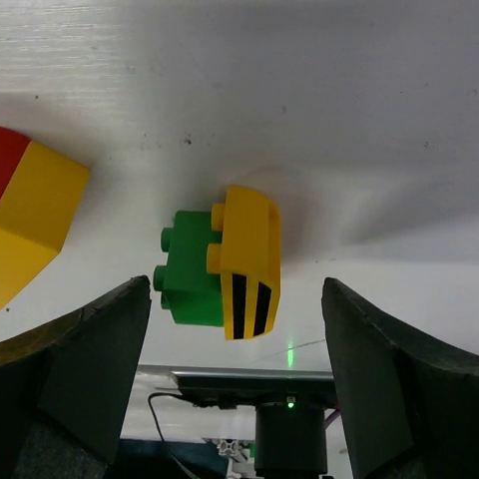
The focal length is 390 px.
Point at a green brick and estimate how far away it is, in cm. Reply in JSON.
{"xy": [189, 269], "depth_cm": 12.7}
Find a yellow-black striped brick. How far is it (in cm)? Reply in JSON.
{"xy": [248, 261], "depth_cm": 11.7}
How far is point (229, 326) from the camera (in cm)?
13.8
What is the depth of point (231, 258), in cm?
11.6
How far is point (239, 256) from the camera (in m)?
0.117
